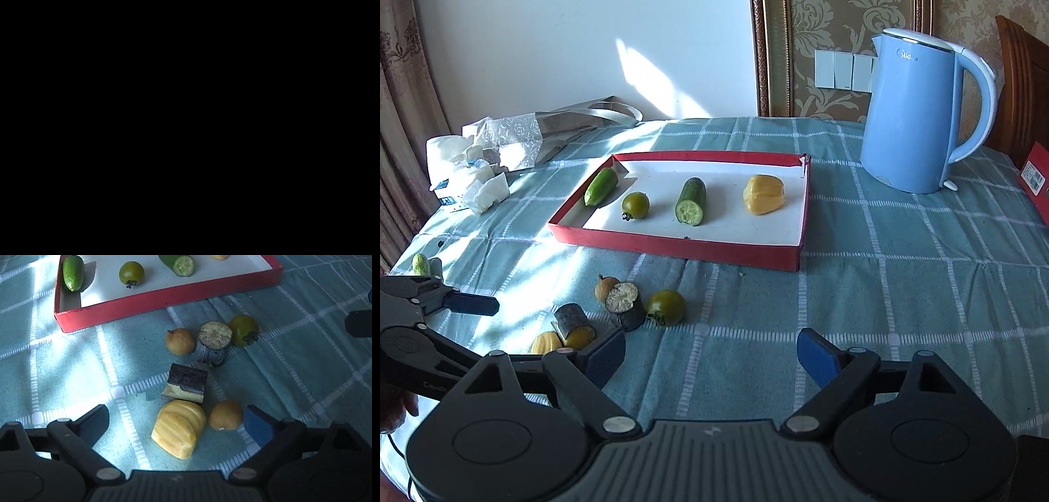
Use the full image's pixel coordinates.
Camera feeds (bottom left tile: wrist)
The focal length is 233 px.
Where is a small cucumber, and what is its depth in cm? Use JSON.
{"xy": [74, 272], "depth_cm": 29.4}
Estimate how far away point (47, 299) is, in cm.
30.4
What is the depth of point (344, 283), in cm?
35.0
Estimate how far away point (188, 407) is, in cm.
18.5
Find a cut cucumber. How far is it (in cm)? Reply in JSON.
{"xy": [175, 258], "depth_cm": 30.6}
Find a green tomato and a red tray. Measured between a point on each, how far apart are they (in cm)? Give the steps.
Green tomato: at (243, 329), depth: about 23.5 cm
Red tray: at (172, 299), depth: about 27.8 cm
Offset in the image plane: about 8.4 cm
Depth offset = 27.8 - 23.5 = 4.3 cm
Total distance = sqrt(offset in the image plane^2 + depth offset^2) = sqrt(8.4^2 + 4.3^2) = 9.4 cm
